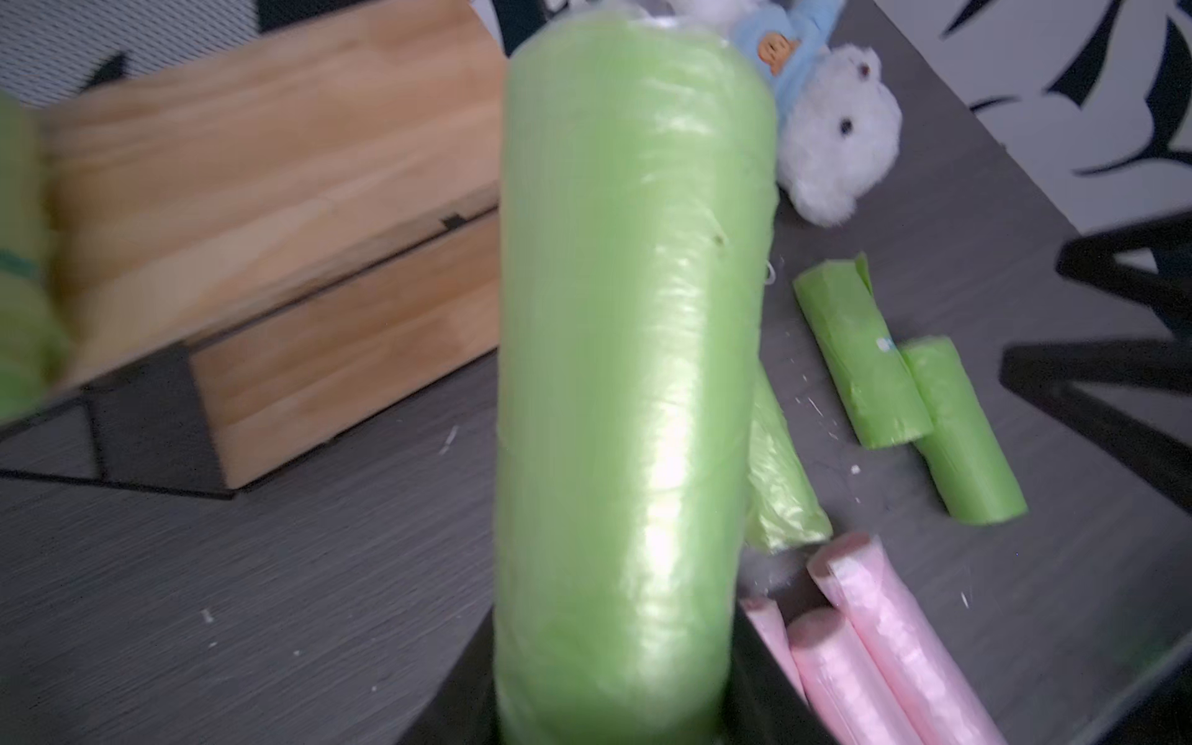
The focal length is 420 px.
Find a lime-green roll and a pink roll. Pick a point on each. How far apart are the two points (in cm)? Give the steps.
Lime-green roll: pixel (639, 195), depth ≈ 5.6 cm
Pink roll: pixel (850, 567), depth ≈ 28.3 cm
Offset across the image ≈ 22.2 cm
Depth offset = 28.3 - 5.6 = 22.7 cm
Straight-line distance = √(offset across the image² + depth offset²) = √(22.2² + 22.7²) = 31.8 cm
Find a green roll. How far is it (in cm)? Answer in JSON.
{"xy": [962, 451], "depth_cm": 32.0}
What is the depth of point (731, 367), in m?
0.060
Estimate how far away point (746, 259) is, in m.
0.062
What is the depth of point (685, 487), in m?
0.057
